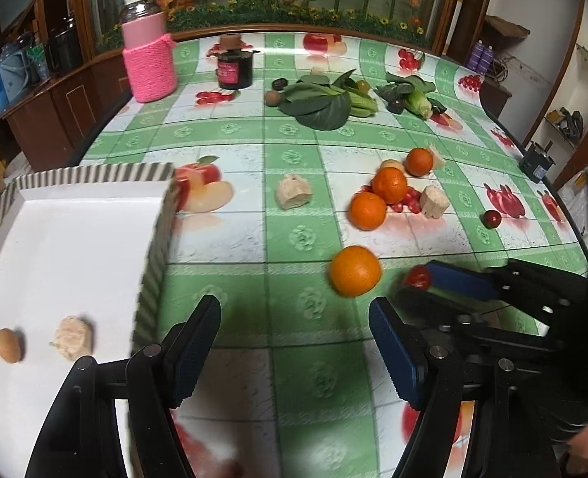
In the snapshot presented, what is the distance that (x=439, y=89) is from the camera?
0.44 meters

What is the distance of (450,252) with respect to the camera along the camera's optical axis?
0.20 m

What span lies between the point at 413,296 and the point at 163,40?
16.81 inches

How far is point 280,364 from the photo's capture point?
0.14 meters

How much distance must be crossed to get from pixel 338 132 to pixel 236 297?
0.22m

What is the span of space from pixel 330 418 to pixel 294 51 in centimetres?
56.0

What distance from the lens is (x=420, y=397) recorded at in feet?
0.20

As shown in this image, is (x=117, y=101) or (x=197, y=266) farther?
(x=117, y=101)

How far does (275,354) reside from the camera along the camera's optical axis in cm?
14.3

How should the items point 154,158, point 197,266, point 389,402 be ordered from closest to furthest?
point 389,402, point 197,266, point 154,158

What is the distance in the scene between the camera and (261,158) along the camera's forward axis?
24.3cm

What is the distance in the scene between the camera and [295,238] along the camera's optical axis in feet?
0.63

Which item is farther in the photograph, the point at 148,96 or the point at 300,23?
the point at 300,23

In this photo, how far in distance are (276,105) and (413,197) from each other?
0.686 ft

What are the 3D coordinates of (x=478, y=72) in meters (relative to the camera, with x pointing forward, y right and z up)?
(0.937, 1.061, 0.955)

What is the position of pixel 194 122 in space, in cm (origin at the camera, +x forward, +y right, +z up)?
(27.7, -12.4, 14.5)

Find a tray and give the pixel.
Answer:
[70, 258]

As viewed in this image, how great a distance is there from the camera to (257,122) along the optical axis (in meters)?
0.28
